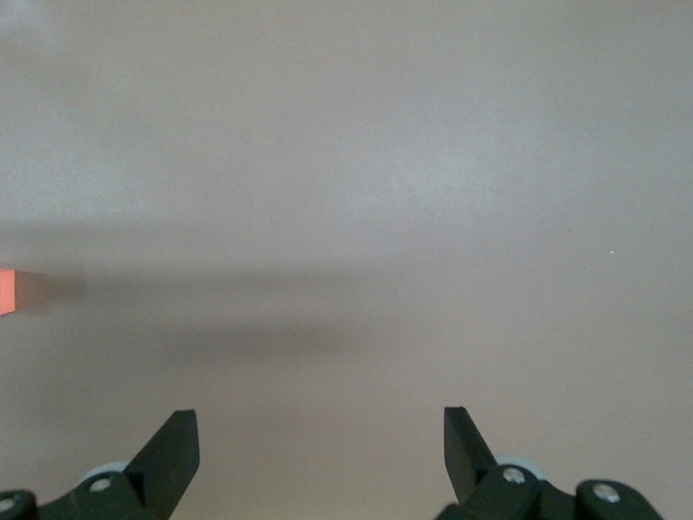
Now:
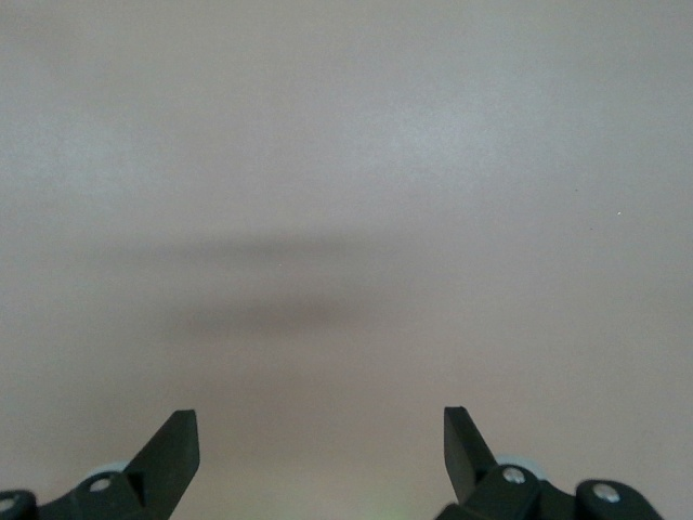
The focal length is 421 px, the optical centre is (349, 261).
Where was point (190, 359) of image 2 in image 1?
[190, 392]
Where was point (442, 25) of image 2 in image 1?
[439, 75]
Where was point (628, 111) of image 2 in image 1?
[616, 156]
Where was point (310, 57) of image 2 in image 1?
[315, 103]
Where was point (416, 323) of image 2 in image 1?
[415, 358]
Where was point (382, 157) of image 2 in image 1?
[383, 197]
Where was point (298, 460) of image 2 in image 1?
[296, 498]
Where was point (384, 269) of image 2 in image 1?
[384, 304]
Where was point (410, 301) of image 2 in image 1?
[410, 337]
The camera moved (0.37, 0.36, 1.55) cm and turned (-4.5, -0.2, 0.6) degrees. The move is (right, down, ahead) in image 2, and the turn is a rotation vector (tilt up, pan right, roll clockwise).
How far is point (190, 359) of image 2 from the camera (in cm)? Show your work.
Match in image 1: (190, 392)
Lens distortion: small
Without the rotation = (190, 392) rotated by (4.5, 0.2, -0.6) degrees = (196, 358)
Parallax in x = 196 - 190 = 6 px, too small to triangulate
Estimated depth: about 62.5 cm
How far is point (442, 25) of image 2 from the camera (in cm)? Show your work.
Match in image 1: (439, 75)
Lens distortion: small
Without the rotation = (439, 75) rotated by (4.5, 0.2, -0.6) degrees = (442, 33)
Parallax in y = 33 - 25 = 8 px, too small to triangulate
Estimated depth: about 52.7 cm
